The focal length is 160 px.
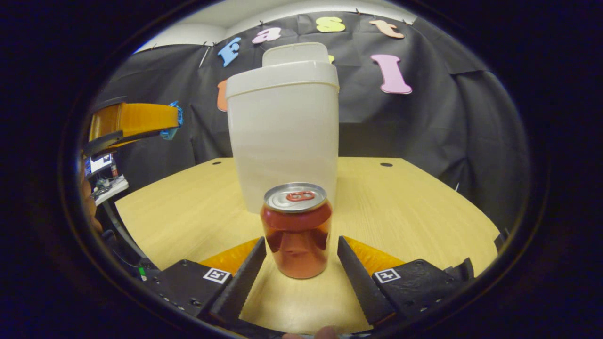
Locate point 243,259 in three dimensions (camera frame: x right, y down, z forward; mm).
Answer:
(-48, 77, 96)

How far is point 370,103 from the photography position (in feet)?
1.939

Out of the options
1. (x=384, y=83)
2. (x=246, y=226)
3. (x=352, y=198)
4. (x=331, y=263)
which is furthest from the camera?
(x=384, y=83)

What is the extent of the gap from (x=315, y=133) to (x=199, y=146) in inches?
44.09

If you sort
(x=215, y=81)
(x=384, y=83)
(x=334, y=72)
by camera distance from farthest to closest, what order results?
(x=215, y=81) → (x=384, y=83) → (x=334, y=72)

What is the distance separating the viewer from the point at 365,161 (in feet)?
2.098

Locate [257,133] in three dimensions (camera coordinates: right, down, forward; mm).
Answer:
(-75, -77, 225)

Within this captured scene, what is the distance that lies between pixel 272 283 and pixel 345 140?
704 millimetres

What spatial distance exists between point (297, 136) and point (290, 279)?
0.223m

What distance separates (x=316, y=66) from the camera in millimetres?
175

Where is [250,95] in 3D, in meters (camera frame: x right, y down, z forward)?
(-0.086, -0.146, 0.201)

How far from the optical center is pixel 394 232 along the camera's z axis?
19.4cm

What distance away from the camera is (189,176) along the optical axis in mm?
569

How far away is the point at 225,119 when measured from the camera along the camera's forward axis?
844 millimetres

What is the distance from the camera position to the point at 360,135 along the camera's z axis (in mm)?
668

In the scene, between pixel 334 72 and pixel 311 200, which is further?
pixel 334 72

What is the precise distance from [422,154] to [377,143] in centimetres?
26.6

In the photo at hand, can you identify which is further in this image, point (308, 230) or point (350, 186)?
point (350, 186)

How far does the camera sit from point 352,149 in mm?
706

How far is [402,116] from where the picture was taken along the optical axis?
21.93 inches

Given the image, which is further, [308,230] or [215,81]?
[215,81]

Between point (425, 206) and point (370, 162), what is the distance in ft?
1.289

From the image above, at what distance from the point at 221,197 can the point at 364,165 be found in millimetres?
533
